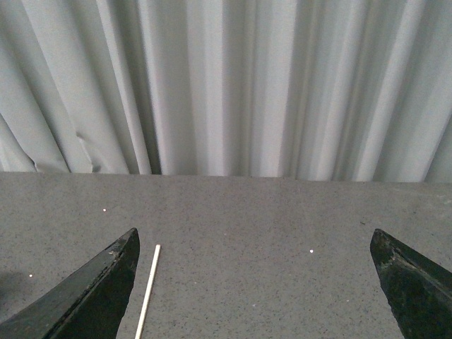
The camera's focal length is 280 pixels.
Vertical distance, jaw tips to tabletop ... 0.288 m
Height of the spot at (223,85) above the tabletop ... 0.216 m
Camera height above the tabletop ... 0.358 m
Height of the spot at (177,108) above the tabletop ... 0.160 m
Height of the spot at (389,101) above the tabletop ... 0.189 m
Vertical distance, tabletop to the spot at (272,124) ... 0.126 m
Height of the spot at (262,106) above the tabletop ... 0.163 m
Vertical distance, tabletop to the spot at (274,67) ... 0.251 m
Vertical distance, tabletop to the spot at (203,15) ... 0.347 m
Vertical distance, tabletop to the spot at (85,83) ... 0.225 m
